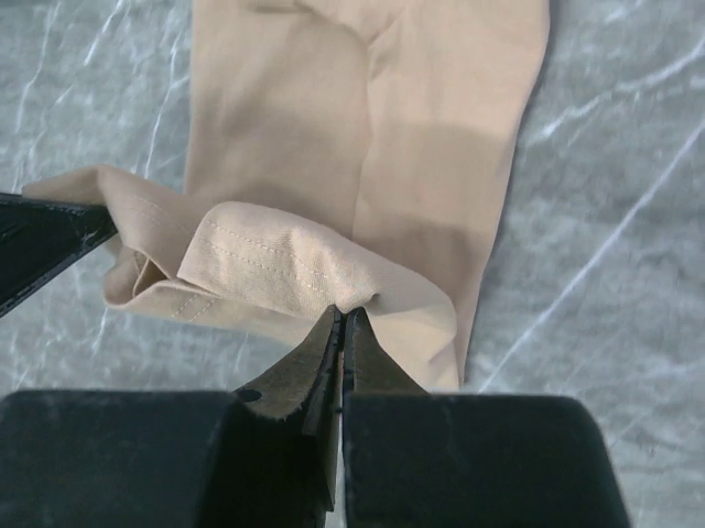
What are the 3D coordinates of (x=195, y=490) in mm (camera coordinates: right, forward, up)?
(-11, 30, -16)

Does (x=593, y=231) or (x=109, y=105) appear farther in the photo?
(x=109, y=105)

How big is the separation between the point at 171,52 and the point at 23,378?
37.9 cm

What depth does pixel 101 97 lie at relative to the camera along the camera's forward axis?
12.82 inches

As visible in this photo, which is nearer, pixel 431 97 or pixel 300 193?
pixel 431 97

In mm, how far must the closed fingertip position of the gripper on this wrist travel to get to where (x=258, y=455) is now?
106

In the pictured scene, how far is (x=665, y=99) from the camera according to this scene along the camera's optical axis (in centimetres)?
20.3

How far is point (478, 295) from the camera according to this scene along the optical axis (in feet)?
0.837

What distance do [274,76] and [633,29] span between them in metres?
0.196

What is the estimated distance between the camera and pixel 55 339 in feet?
1.354

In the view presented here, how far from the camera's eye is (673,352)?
22.6 cm

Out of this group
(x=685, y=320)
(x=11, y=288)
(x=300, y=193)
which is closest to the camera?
(x=11, y=288)

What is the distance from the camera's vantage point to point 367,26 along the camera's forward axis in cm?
24.4

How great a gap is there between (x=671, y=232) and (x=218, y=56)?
0.285 meters

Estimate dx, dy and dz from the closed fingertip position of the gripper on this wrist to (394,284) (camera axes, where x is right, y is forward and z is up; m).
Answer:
(0.017, 0.003, 0.011)

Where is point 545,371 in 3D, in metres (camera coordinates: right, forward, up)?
(0.108, 0.252, -0.064)

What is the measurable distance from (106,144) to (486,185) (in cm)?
28.8

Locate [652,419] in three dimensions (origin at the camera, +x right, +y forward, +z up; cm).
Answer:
(16.1, 23.7, -8.7)

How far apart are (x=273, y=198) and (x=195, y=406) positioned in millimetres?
268

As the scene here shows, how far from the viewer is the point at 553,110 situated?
0.221 m

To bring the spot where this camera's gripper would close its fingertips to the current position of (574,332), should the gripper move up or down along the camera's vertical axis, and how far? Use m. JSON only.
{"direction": "down", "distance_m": 0.021}

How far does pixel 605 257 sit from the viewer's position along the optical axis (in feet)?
0.746

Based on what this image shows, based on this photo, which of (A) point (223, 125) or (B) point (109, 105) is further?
(B) point (109, 105)

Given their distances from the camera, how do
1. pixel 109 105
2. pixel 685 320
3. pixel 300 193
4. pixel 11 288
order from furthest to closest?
pixel 109 105 > pixel 300 193 > pixel 685 320 > pixel 11 288

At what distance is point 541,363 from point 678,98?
15.2cm

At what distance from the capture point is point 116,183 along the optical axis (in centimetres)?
18.8

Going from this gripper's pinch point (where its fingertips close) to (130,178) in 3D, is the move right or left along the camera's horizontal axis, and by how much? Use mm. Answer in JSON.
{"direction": "left", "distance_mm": 98}
